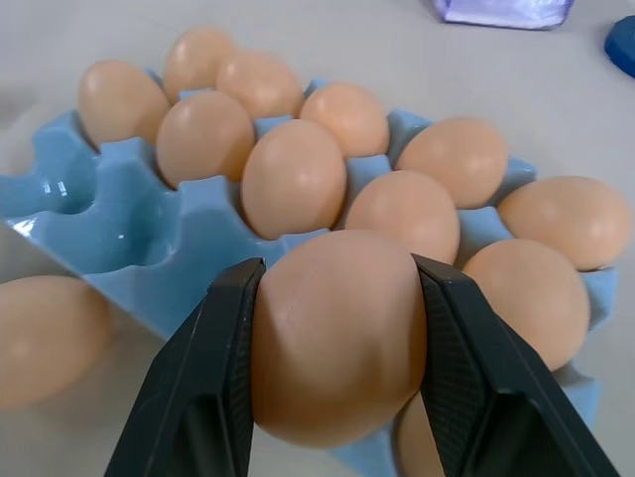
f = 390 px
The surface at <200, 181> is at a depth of 15.3 cm.
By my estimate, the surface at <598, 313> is 13.1 cm from the camera.
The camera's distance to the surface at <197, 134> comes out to 16.2 cm.
